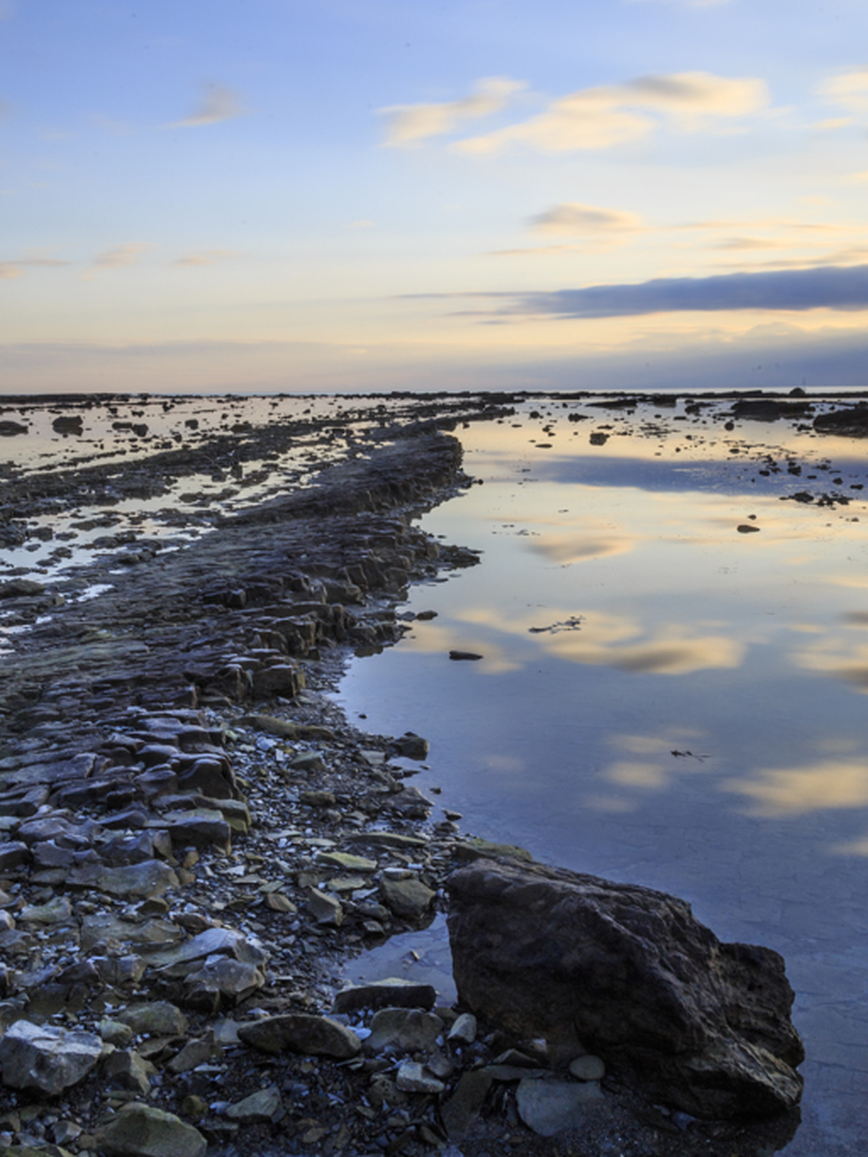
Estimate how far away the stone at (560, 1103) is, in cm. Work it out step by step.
Edge pixels: (516, 1100), (605, 1100)
Actual span ≈ 40.6 cm
Span in pixels = 605 - 516 = 89 px
Focal length ≈ 940 px
Distance from the camera = focal length · actual span / span in pixels = 940 · 40.6 / 89 = 428.8 cm
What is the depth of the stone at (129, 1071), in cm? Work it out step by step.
Edge pixels: (103, 1059), (151, 1087)
Actual span ≈ 25.8 cm
Span in pixels = √((151 - 103)² + (1087 - 1059)²) = 56 px
Distance from the camera = focal length · actual span / span in pixels = 940 · 25.8 / 56 = 433.1 cm
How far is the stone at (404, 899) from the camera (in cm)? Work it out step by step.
Edge pixels: (381, 892), (435, 893)
Actual span ≈ 35.0 cm
Span in pixels = √((435 - 381)² + (893 - 892)²) = 54 px
Distance from the camera = focal length · actual span / span in pixels = 940 · 35.0 / 54 = 609.3 cm
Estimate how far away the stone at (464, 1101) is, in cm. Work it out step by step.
Edge pixels: (488, 1070), (448, 1138)
Actual span ≈ 36.4 cm
Span in pixels = √((488 - 448)² + (1138 - 1070)²) = 79 px
Distance from the camera = focal length · actual span / span in pixels = 940 · 36.4 / 79 = 433.1 cm
